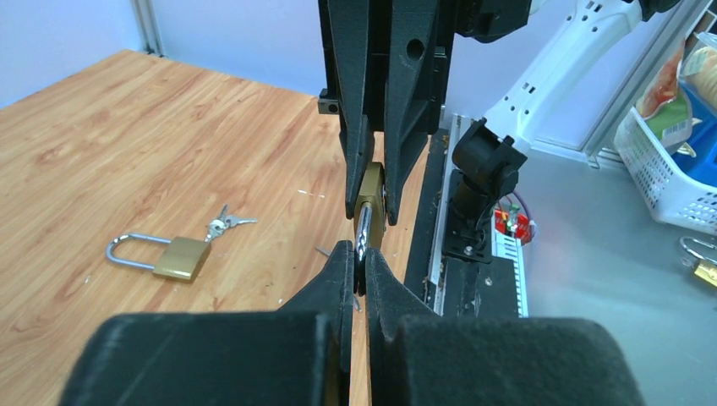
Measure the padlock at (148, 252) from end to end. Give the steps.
Physical size ≈ 12.2 cm
Endpoints: (108, 244), (203, 263)
Size in pixels = √((203 − 108)² + (263 − 244)²) = 97 px
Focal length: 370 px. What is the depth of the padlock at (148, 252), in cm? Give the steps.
Distance = focal length × physical size / size in pixels = 370 × 12.2 / 97 = 46.5 cm
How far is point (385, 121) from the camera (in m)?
0.170
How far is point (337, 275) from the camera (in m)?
0.107
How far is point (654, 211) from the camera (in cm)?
63.0
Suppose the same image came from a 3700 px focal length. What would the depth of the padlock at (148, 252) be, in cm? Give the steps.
Distance = focal length × physical size / size in pixels = 3700 × 12.2 / 97 = 465.4 cm
